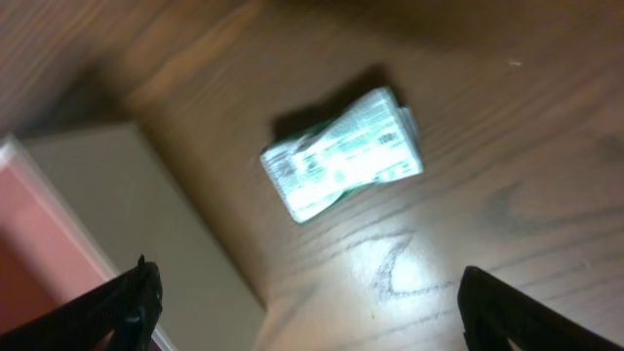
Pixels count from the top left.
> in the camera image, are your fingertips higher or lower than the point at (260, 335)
higher
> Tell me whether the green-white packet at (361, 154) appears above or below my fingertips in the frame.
above
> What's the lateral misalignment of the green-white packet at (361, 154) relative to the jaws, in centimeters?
2.9 cm right
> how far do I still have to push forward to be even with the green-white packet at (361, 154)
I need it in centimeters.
9.9 cm
